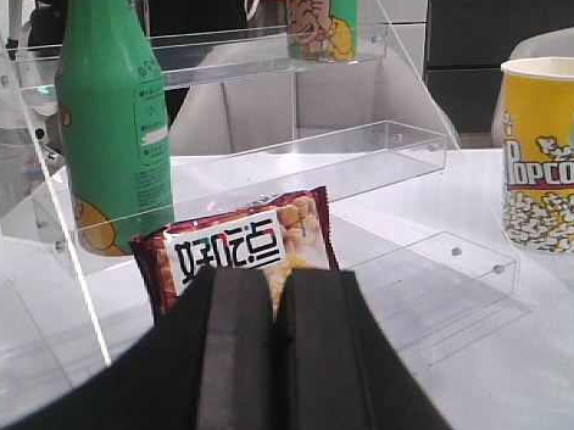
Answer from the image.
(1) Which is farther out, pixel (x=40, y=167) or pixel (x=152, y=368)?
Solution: pixel (x=40, y=167)
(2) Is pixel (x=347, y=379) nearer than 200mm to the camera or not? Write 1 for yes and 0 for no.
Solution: 1
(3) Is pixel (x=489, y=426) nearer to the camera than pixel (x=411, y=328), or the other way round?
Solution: pixel (x=489, y=426)
